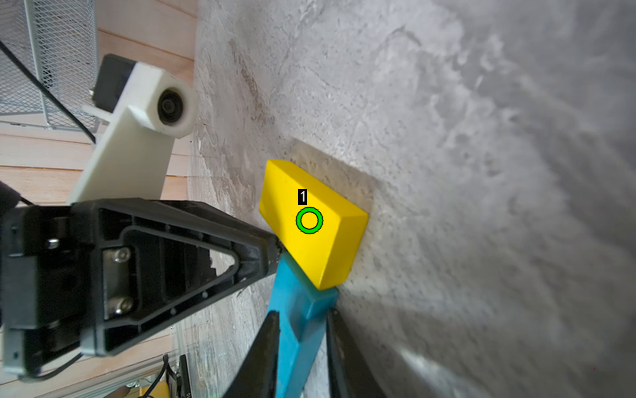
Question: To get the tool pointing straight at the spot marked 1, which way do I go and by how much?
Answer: Along its own axes, the gripper should go toward the spot marked 1 by 0.0 inches right and 1.6 inches up.

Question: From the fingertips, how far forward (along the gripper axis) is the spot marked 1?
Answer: The approach-axis offset between the TCP and the spot marked 1 is 0.4 inches.

